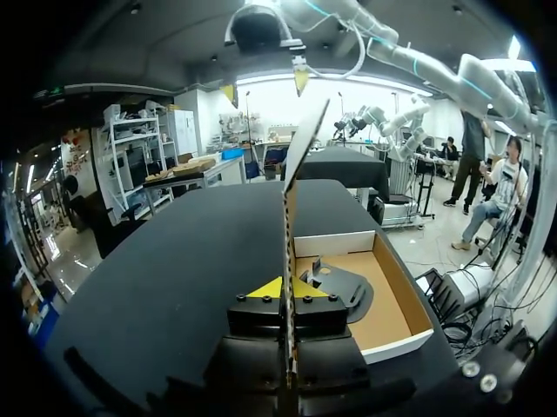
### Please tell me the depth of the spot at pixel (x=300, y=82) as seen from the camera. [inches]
8.0 inches

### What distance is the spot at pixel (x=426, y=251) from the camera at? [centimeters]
128.7 centimeters

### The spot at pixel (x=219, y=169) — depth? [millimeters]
1609 millimeters

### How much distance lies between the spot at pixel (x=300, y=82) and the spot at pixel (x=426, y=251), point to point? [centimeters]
172.7 centimeters

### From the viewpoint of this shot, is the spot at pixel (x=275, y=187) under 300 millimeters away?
no

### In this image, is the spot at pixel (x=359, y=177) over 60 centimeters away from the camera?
yes

